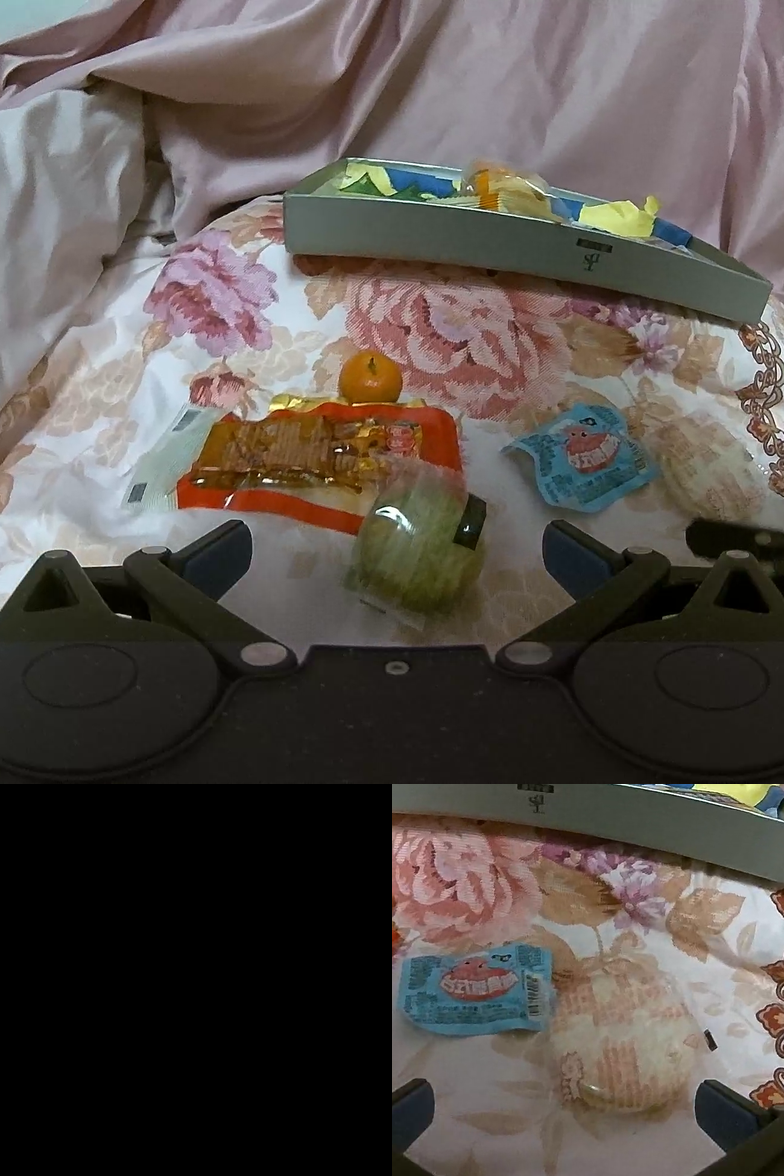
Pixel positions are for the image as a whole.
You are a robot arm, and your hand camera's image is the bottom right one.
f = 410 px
<question>How much jaw opening does the pale pastry at (x=624, y=1043) require?
Options: 2.0 inches | 2.8 inches | 4.0 inches | 1.4 inches</question>
<answer>2.8 inches</answer>
<question>At what distance from the camera does the pale pastry at (x=624, y=1043) appear?
Options: 10.7 inches | 15.5 inches | 7.4 inches | 5.1 inches</question>
<answer>7.4 inches</answer>
